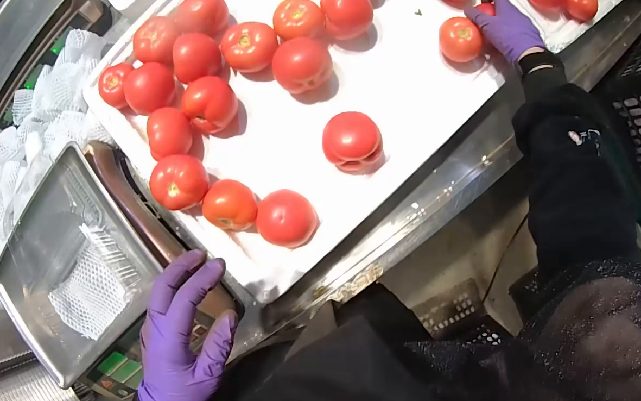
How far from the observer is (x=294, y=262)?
0.420 meters

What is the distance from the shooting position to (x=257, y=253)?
42.6 centimetres

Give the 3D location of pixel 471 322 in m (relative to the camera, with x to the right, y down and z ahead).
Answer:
(0.638, 0.499, 1.236)

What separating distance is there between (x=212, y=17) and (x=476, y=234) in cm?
118.9

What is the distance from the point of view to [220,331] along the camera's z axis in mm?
249

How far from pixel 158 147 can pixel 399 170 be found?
0.996 ft

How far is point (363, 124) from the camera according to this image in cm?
37.8

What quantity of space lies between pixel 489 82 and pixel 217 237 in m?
0.427

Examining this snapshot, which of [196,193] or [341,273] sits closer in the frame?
[196,193]

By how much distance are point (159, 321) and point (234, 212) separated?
0.172m

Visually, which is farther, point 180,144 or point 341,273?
point 341,273

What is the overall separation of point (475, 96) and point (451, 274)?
974 millimetres

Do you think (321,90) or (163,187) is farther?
(321,90)

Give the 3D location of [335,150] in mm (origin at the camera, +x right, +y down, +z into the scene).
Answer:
(17, -57, 379)

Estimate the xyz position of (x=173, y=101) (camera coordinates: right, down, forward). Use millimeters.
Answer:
(-207, -144, 429)

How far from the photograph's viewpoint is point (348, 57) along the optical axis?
1.425 feet

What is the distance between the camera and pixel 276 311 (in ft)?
1.567

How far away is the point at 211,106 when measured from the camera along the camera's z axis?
37.5 cm

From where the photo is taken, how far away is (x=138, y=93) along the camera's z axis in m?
0.378

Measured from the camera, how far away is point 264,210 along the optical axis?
15.76 inches

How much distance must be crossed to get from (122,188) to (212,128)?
0.158 metres
